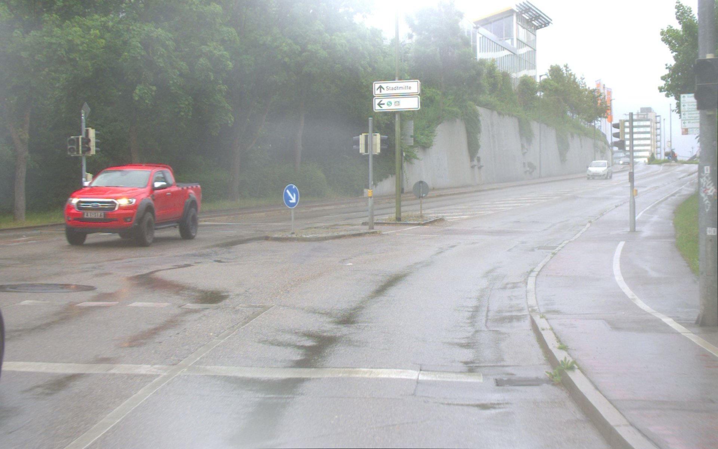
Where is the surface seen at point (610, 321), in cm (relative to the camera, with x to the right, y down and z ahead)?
(286, 114, 1444)

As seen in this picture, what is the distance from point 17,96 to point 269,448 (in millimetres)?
34784

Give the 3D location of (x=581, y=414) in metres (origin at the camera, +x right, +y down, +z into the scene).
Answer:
(1.60, 1.38, 9.14)

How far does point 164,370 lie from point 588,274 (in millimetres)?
12766

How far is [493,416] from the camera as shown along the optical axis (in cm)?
910

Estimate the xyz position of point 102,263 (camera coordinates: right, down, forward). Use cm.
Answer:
(-510, 86, 2572)

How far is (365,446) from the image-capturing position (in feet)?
25.9

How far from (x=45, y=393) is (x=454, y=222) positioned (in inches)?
1345

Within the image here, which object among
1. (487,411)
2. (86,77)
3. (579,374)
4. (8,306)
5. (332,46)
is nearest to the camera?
(487,411)

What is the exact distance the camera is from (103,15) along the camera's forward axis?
155 ft

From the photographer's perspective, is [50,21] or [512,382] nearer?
[512,382]

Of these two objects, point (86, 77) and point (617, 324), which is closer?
point (617, 324)

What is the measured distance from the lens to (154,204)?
98.9ft

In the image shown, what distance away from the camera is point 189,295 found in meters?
18.4

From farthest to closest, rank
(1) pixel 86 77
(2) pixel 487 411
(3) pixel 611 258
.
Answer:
(1) pixel 86 77
(3) pixel 611 258
(2) pixel 487 411

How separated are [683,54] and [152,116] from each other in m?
30.5

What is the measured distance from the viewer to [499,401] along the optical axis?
9644 mm

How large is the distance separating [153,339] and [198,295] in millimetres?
5099

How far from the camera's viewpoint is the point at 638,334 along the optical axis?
13178 mm

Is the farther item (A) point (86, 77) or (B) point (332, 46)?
(B) point (332, 46)

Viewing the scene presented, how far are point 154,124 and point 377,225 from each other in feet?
42.6

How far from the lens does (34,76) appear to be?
4453 centimetres

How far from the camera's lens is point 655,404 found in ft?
29.3
